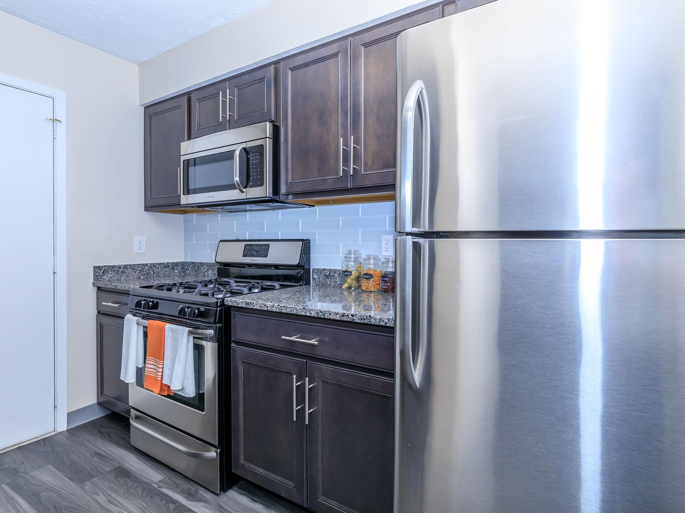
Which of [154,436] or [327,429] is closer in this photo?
[327,429]

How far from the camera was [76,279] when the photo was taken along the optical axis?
7.99ft

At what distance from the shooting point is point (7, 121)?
2142 millimetres

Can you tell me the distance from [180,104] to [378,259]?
1.68 m

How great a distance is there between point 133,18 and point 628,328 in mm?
2680

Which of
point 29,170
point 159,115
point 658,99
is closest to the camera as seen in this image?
point 658,99

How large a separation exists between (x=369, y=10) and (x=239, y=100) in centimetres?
89

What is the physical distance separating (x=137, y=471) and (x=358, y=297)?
1.44 metres

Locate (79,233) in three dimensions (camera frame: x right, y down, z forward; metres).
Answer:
(-1.67, -0.15, 2.45)

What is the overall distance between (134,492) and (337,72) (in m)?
2.18

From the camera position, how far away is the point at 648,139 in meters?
0.75

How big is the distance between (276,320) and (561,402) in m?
1.08

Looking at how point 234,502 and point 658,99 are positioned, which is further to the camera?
point 234,502

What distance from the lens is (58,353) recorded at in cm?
236

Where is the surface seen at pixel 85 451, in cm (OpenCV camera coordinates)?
(-143, 109, 214)

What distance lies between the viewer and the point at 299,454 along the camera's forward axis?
60.9 inches

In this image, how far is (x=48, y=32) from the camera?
2309 millimetres

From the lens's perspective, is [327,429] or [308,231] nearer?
[327,429]

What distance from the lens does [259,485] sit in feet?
5.59

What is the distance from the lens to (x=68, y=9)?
2.08m

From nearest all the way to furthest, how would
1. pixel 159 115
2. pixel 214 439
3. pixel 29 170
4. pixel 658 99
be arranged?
pixel 658 99, pixel 214 439, pixel 29 170, pixel 159 115

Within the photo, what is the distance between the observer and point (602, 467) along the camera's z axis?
790 millimetres

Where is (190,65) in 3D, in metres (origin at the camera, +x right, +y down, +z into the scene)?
(-0.95, -1.20, 2.41)
